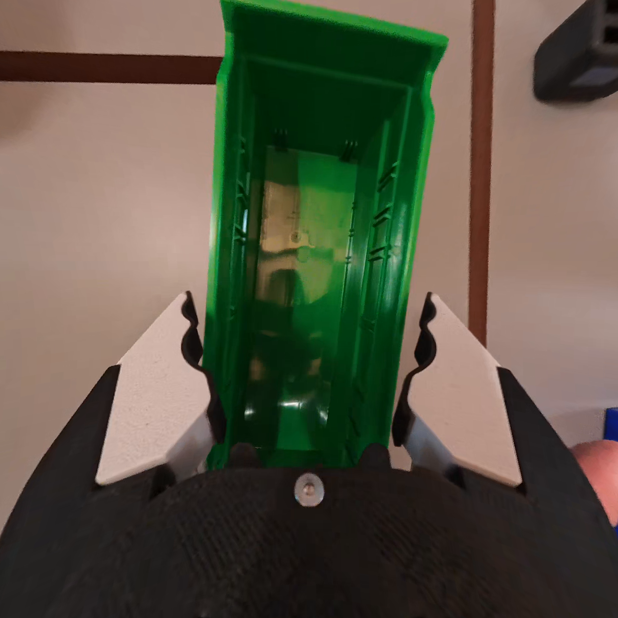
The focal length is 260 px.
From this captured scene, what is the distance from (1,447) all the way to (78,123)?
276 mm

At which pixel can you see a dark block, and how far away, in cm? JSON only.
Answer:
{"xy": [575, 60], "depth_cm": 19.9}

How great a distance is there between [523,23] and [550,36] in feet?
0.094

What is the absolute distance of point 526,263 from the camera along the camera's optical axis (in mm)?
249

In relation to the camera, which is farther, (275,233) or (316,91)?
(275,233)

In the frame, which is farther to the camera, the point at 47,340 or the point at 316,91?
the point at 47,340

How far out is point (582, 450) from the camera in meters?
0.097

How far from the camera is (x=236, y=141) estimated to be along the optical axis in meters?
0.132

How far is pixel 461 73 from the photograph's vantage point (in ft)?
0.733

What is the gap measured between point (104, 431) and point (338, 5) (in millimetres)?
320

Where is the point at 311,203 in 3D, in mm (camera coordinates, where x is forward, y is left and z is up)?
(213, -2, 87)

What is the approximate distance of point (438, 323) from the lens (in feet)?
0.331

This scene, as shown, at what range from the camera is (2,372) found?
21.5cm

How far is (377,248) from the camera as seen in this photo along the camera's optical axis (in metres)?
0.162

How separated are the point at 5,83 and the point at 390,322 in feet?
1.078

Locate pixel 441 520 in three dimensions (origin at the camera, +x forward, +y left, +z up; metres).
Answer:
(0.046, -0.023, -0.037)

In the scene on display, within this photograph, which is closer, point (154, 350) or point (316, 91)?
point (154, 350)

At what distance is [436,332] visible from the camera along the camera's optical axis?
96 mm
